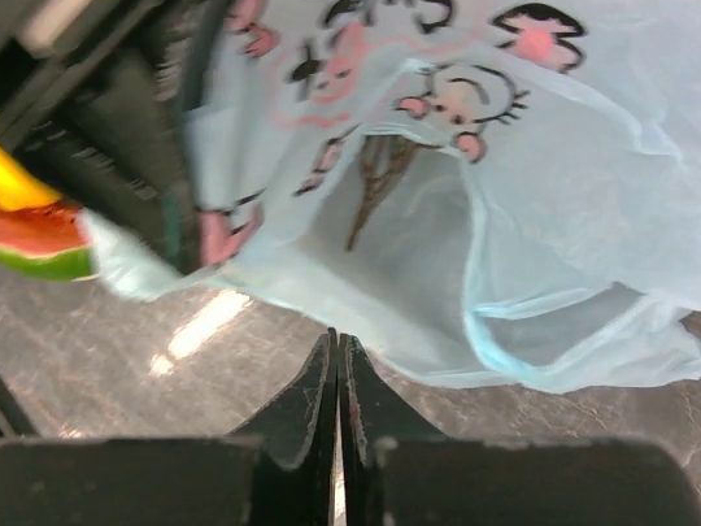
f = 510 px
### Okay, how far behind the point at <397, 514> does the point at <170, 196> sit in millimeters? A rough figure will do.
155

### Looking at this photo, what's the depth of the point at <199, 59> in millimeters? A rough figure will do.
158

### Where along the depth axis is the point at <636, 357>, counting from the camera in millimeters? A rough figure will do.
292

